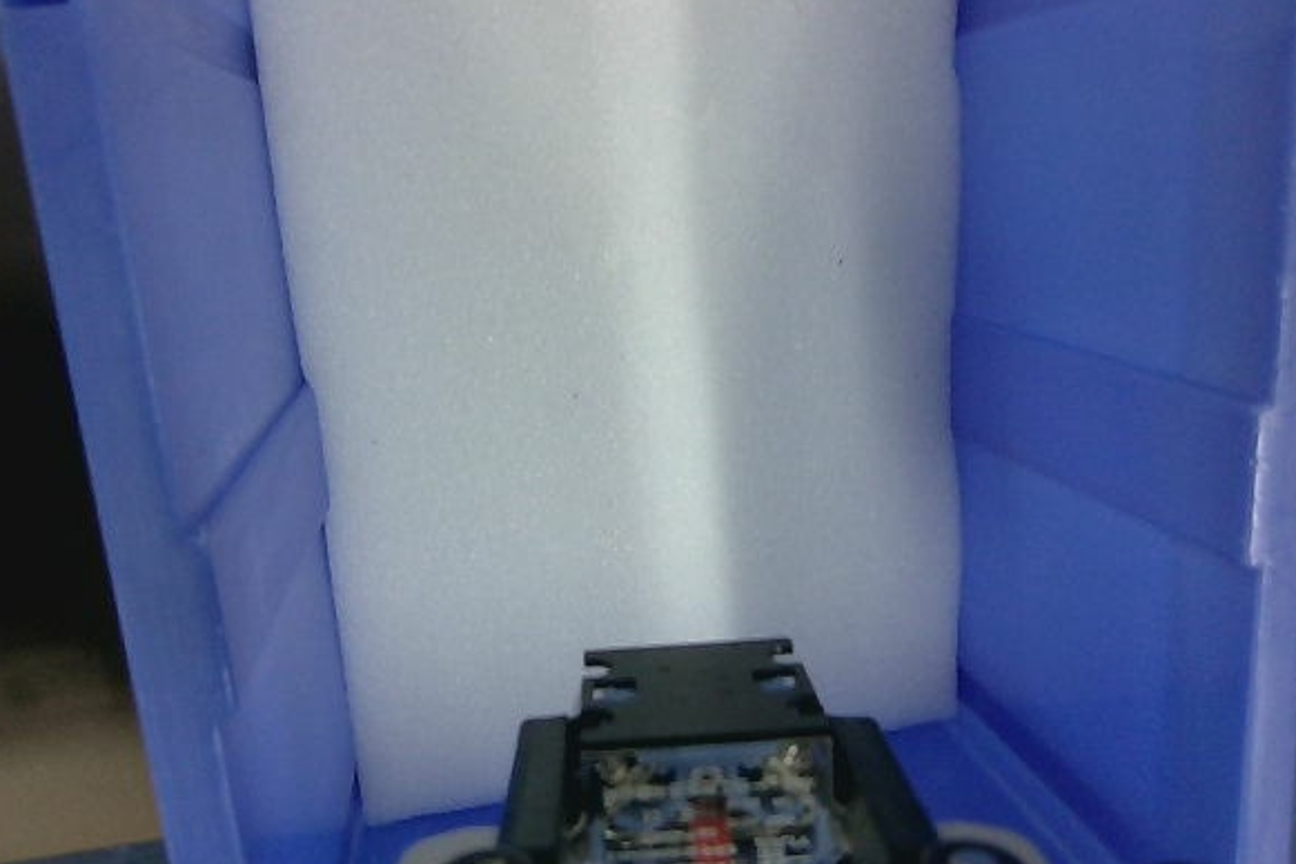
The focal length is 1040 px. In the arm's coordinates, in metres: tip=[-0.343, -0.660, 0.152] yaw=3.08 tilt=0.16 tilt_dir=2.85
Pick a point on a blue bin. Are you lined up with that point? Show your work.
Blue bin: at (1143, 321)
Spot straight below the gripper: (697, 778)
Error right in the picture: about 0.102 m
Error up in the picture: about 0.065 m
Picture right, in the arm's axes = (cos(yaw), sin(yaw)) = (cos(3.08), sin(3.08)) = (-0.998, 0.062)
Picture up, in the arm's axes = (-sin(yaw), cos(yaw)) = (-0.062, -0.998)
Move = error right * picture right + error up * picture up = 0.102 * (-0.998, 0.062) + 0.065 * (-0.062, -0.998) = (-0.106, -0.059) m
Goal = tip + move = (-0.343, -0.660) + (-0.106, -0.059) = (-0.449, -0.719) m
Distance to move = sqrt((-0.106)^2 + (-0.059)^2) = 0.121 m
Lined up (within 0.02 m)? 0.121 >= 0.02, so no
